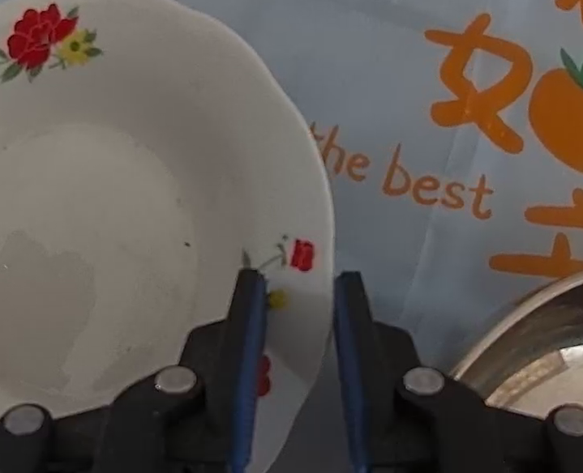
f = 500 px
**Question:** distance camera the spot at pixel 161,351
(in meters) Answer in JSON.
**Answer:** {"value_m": 0.145}

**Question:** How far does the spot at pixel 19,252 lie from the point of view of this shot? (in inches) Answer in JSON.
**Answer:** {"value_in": 6.0}

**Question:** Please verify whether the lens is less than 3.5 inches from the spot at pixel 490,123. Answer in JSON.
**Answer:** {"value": false}

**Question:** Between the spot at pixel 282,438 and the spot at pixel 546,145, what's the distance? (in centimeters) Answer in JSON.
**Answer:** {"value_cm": 14.2}

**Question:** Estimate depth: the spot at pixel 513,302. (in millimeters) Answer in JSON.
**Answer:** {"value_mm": 161}

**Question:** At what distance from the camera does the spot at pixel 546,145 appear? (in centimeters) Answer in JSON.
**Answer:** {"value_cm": 17.1}

